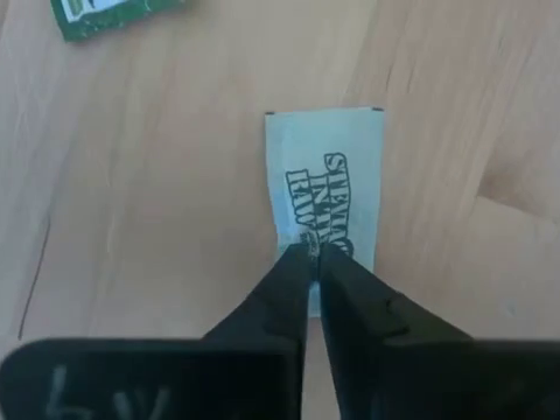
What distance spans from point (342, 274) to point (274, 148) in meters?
0.036

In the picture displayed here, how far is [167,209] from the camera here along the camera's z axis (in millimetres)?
98

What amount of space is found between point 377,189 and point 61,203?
0.082m

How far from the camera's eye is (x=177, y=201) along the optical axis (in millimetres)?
98

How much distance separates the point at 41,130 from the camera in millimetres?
94

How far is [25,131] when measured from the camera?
94 millimetres

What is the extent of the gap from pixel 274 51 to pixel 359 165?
0.118 feet

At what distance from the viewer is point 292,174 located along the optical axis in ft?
0.321

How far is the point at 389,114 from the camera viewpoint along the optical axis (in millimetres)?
99

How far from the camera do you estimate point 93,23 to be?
0.295 feet

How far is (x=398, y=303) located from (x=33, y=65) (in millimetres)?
101

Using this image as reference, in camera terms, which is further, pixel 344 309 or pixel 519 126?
pixel 519 126

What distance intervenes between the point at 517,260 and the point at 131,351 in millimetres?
108

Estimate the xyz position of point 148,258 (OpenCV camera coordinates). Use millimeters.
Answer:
(-35, 13, 99)

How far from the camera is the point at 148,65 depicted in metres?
0.094

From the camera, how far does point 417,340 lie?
58 mm

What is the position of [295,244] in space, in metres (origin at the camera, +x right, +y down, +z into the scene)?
(0.004, 0.009, 0.102)

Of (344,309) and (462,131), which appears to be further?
(462,131)

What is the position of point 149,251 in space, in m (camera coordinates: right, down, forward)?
(-0.034, 0.011, 0.099)
